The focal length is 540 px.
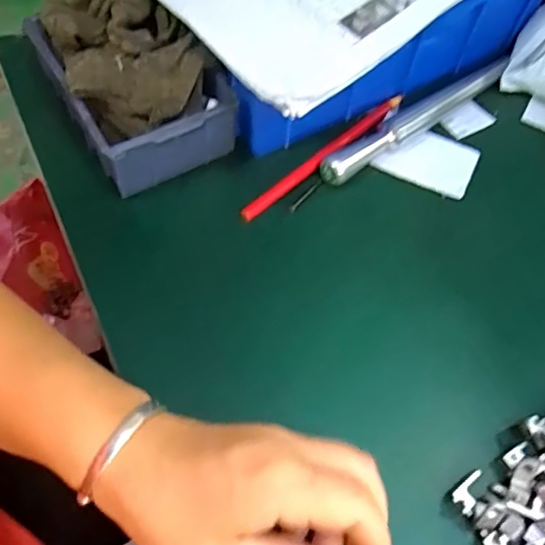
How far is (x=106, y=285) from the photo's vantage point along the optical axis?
1.162 feet

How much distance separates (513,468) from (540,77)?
301mm

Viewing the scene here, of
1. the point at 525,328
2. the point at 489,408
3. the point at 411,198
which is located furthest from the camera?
the point at 411,198

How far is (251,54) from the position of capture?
1.065ft

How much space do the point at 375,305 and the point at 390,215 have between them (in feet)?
0.227

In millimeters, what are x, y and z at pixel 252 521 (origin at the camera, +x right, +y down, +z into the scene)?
(-8, 101, 221)

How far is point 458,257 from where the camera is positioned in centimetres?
37.1

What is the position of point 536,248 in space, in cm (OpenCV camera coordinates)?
(18.5, -1.7, 38.0)

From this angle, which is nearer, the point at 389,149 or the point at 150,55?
the point at 150,55

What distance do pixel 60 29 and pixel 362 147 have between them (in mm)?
223

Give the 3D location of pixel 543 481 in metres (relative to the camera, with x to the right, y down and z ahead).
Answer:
(0.143, 0.111, 0.287)

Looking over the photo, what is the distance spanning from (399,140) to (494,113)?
10.1 centimetres

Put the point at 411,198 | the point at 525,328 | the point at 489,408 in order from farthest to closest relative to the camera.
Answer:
1. the point at 411,198
2. the point at 525,328
3. the point at 489,408

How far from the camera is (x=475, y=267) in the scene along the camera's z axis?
0.369 metres

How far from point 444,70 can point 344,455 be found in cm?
32.4

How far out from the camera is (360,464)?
0.246 meters

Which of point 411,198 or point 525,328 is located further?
point 411,198

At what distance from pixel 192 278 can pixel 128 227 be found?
59 mm

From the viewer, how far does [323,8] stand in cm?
34.7

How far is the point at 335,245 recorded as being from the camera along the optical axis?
0.368 meters

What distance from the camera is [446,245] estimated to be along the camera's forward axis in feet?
1.231

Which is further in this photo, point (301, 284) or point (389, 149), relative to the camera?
point (389, 149)

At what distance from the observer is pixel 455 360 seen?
33.7cm
